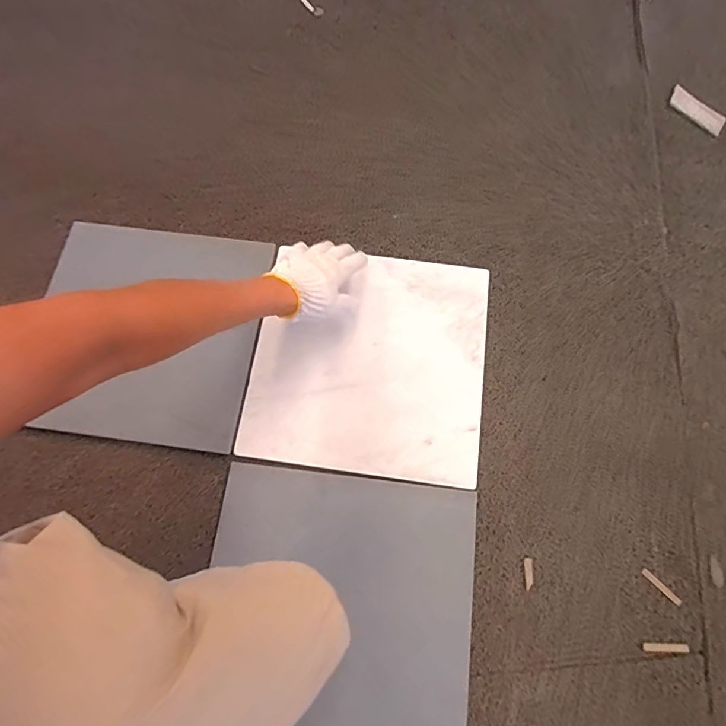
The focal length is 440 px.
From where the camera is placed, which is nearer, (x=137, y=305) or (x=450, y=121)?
(x=137, y=305)

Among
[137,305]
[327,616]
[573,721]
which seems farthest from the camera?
[573,721]

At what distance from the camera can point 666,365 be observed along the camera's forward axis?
1.967ft

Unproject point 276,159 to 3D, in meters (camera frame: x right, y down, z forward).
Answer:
(-0.141, -0.333, 0.719)

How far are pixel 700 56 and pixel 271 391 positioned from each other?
3.072 feet

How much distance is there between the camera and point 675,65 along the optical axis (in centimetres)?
76.2

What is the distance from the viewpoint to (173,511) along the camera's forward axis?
1.782 feet

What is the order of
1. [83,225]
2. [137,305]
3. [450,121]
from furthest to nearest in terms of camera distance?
[450,121]
[83,225]
[137,305]

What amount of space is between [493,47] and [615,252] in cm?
44.3

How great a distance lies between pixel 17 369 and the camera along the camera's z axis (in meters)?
0.234

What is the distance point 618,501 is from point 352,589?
0.343 m

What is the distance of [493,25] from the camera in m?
0.805

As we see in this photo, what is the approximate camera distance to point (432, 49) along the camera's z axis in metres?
0.797

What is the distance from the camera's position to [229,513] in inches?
21.09

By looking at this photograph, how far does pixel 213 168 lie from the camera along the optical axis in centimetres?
72.0

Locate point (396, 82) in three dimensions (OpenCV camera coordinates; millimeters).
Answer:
(58, -489, 766)

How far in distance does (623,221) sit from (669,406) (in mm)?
294

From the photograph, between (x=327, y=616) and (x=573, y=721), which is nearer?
(x=327, y=616)

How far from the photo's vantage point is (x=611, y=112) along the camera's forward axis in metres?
0.739

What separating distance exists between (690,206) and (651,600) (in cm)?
57.8

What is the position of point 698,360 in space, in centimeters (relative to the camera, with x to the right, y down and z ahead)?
(45.7, -0.3, 60.0)

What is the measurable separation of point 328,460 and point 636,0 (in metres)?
1.003

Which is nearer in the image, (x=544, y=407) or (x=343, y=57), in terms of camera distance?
(x=544, y=407)
